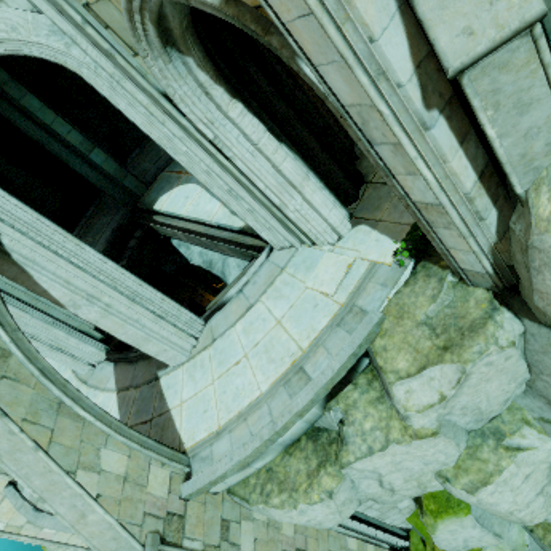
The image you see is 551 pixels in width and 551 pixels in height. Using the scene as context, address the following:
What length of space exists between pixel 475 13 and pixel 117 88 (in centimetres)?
574

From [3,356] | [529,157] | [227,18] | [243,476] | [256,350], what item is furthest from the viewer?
[256,350]

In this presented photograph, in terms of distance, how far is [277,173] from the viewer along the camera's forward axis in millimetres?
8601

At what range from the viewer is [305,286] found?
30.6 feet

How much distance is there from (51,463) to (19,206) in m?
4.07

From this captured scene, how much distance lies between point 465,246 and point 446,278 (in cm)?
123

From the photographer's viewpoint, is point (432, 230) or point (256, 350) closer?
point (432, 230)

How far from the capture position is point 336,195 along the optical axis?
971 cm

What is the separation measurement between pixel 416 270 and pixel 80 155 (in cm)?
1234

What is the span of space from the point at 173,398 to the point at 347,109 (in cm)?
701

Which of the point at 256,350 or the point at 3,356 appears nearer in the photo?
the point at 3,356

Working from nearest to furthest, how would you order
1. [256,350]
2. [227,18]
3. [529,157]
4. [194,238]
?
[529,157] → [227,18] → [256,350] → [194,238]

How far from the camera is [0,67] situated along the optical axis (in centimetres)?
1494

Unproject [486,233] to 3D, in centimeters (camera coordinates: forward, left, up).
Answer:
(589, -254, 48)

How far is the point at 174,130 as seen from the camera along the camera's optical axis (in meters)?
8.49

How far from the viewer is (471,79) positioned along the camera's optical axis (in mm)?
4237

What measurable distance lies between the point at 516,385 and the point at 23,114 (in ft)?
48.8

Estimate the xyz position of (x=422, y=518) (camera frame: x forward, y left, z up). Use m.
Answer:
(10.68, -3.31, -5.46)

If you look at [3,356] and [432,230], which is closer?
[432,230]

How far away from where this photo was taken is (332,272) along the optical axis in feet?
29.5

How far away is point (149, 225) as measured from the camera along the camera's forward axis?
17000 millimetres

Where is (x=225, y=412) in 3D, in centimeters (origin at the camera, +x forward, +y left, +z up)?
(893, 82, -243)

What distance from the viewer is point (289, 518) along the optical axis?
8099mm
